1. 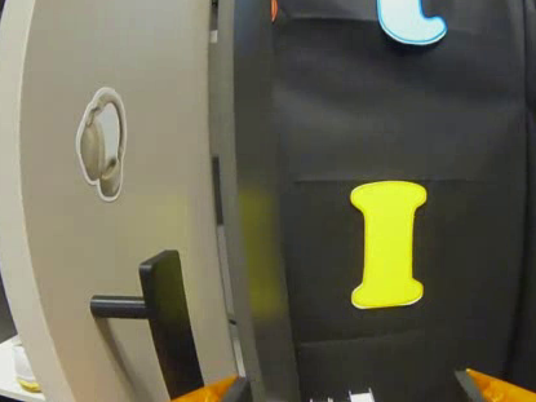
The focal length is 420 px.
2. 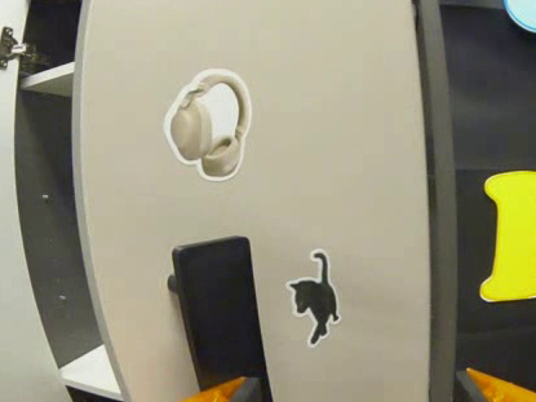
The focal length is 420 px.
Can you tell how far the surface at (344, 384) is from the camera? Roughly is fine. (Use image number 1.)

0.94 metres or so.

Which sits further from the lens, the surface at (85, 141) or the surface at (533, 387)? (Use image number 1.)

The surface at (533, 387), it's more distant.

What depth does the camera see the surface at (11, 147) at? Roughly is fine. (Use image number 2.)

Somewhere near 0.45 metres.

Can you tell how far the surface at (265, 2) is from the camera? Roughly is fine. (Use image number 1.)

Somewhere near 0.57 metres.

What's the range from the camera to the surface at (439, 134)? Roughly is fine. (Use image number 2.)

Close to 0.30 metres.

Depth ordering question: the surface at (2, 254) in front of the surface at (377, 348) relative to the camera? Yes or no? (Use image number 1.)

Yes

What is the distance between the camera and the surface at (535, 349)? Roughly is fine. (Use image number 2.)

The surface at (535, 349) sits about 0.80 metres away.

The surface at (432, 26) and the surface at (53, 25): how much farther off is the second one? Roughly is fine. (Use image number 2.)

The gap is 0.21 metres.

